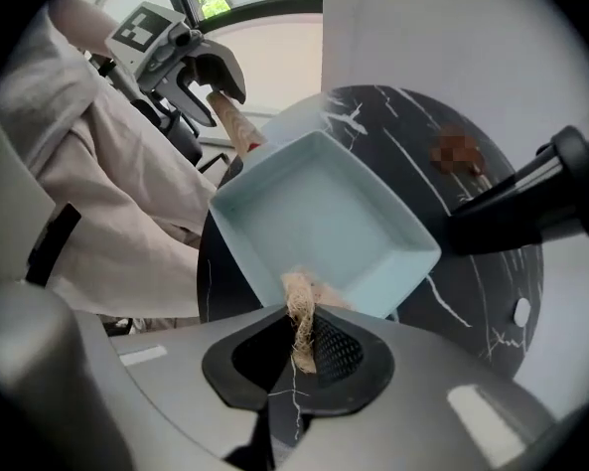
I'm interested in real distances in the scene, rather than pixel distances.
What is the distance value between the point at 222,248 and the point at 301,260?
0.098 meters

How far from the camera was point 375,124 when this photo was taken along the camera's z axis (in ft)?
0.662

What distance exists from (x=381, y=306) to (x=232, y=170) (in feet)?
0.816

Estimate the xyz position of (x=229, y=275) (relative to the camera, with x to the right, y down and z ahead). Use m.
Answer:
(-0.076, 0.048, 0.168)

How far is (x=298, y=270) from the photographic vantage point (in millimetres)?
158

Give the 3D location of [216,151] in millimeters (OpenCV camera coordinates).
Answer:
(-688, -725, 1124)

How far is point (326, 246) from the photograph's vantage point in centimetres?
16.1

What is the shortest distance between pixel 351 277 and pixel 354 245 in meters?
0.035

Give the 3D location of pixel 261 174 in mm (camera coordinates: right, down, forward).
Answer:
(-38, -69, 162)

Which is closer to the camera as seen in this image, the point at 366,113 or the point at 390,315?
the point at 390,315

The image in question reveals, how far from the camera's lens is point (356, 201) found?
0.550 feet

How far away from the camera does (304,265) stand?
15.8 cm

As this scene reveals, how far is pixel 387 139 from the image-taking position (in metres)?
0.192

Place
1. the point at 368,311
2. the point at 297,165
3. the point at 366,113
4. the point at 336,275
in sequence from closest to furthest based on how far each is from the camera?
the point at 368,311 → the point at 336,275 → the point at 297,165 → the point at 366,113

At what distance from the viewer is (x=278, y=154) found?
15.6 cm

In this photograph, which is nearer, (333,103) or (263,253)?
(263,253)

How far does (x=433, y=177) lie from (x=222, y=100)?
32.6 centimetres

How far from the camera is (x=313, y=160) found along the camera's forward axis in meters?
0.183

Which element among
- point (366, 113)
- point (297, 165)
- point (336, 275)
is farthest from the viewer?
point (366, 113)

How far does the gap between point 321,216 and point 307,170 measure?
0.211ft

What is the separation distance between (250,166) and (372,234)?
0.156m

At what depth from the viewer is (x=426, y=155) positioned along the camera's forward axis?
179 millimetres

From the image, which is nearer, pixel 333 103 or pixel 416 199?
pixel 416 199
